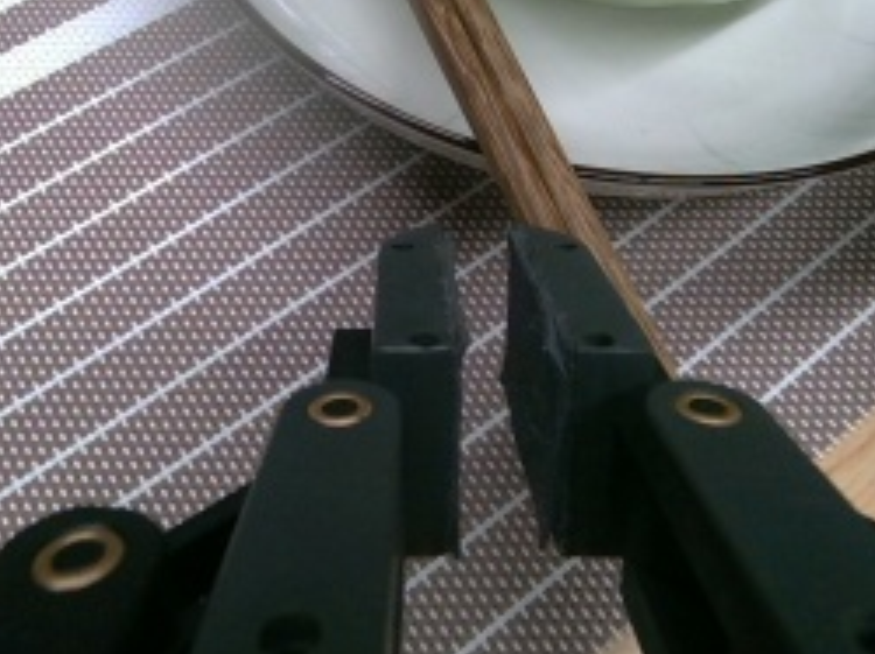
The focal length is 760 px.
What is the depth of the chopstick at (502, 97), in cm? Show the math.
Physical span ≈ 1.0 cm
Opposite edges: (467, 115), (526, 85)
Span in the image = √((526 - 467)² + (115 - 85)²) = 66 px
Distance = focal length × physical span / span in the image = 760 × 1.0 / 66 = 11.5 cm
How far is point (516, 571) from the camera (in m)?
0.12
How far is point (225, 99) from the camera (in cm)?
16.0
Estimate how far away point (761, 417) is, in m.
0.07
